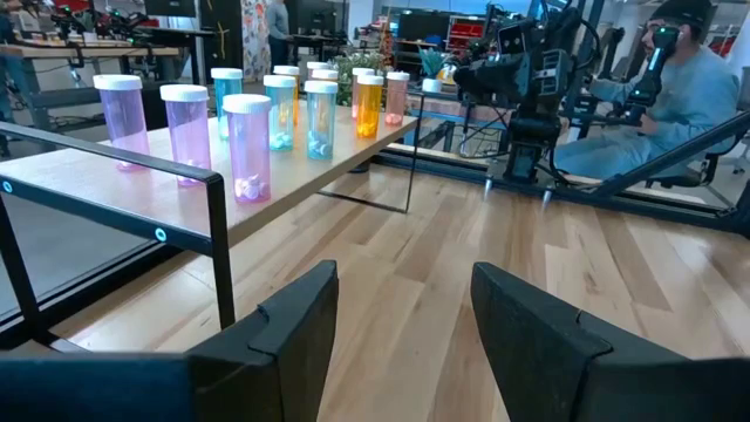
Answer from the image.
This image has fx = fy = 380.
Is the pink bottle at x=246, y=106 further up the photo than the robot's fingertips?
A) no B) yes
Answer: B
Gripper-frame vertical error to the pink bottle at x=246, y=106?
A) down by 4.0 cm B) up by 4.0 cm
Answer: B
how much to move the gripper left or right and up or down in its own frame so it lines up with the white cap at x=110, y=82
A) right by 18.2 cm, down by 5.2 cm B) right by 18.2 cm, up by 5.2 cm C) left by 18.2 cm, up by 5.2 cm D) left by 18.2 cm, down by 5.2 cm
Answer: C
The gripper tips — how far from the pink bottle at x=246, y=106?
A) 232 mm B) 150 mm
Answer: B
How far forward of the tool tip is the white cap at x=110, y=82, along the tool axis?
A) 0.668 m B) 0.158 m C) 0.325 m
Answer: B
